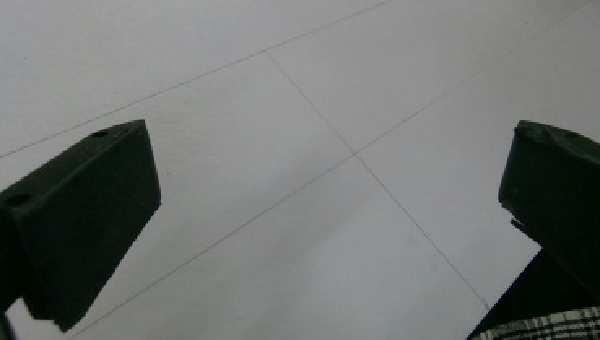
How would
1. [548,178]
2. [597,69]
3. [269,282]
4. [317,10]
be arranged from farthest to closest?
[597,69] > [317,10] > [269,282] > [548,178]

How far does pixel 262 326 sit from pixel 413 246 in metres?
0.089

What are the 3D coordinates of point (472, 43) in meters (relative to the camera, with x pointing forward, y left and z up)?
(0.280, -0.139, 0.102)

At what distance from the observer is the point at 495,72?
0.269 meters

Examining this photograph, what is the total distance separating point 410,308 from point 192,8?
9.01 inches

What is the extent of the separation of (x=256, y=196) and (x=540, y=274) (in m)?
0.163

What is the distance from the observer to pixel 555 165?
0.077m

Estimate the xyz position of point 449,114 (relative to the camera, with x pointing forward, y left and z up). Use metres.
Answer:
(0.239, -0.102, 0.038)

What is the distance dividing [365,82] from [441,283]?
0.441 ft

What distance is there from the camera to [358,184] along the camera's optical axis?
7.90 inches

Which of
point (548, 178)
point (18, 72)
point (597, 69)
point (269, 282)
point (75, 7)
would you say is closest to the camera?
point (548, 178)

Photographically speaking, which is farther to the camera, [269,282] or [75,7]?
[75,7]

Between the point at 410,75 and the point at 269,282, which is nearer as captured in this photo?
the point at 269,282

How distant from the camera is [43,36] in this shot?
0.676 feet

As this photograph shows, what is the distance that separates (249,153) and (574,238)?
152 millimetres

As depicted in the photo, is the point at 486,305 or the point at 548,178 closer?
the point at 548,178

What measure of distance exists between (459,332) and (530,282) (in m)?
0.055

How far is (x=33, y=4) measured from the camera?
8.50 inches

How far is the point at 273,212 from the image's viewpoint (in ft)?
0.601

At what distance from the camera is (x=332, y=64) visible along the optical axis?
24.0cm

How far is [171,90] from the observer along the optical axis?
0.206 metres

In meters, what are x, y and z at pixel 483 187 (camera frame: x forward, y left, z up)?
(0.216, -0.114, -0.011)

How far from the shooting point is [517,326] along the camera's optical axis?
7.04 inches
